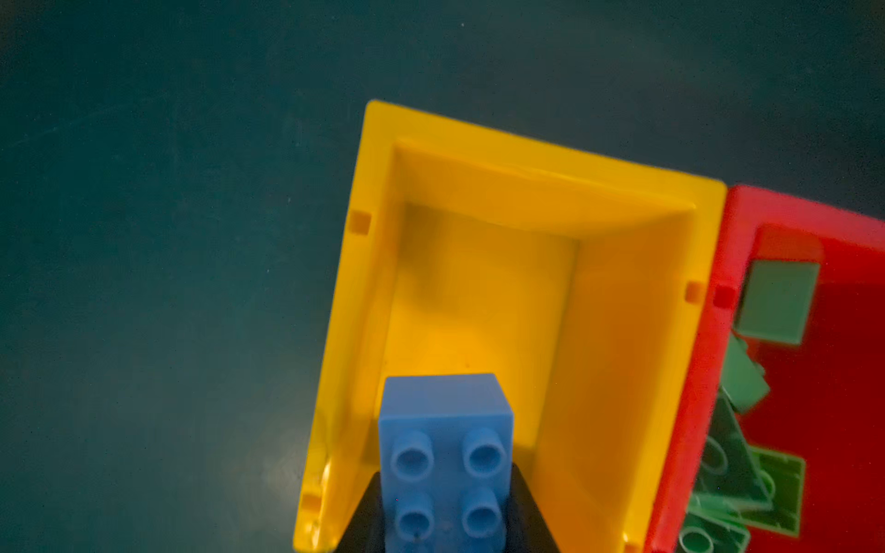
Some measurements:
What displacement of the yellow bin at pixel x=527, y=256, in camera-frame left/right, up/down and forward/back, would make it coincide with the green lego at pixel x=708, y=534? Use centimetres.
7.6 to the right, 12.6 down, 3.6 back
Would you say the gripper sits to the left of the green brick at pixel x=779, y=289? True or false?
True
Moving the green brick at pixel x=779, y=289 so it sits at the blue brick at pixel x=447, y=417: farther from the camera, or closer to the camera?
closer
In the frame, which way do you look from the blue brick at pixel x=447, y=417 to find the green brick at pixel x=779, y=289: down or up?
up
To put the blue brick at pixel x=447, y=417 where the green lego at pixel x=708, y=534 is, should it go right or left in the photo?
right
